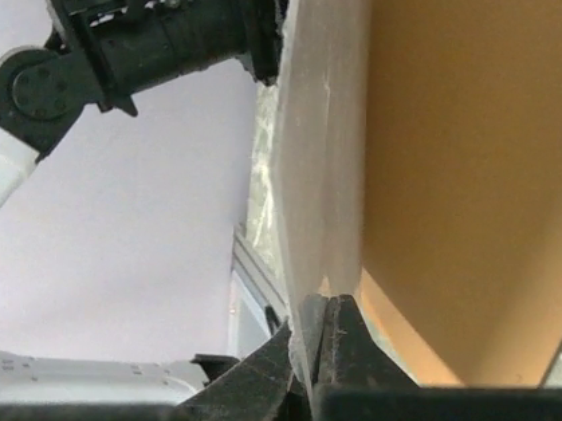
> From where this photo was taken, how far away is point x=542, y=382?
Approx. 35.8 centimetres.
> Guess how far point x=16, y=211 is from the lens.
Approx. 72.6 centimetres.
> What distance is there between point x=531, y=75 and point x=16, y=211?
Approx. 60.6 centimetres.
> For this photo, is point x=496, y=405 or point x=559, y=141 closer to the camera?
Point x=496, y=405.
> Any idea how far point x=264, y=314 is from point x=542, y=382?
Approx. 45.5 centimetres.
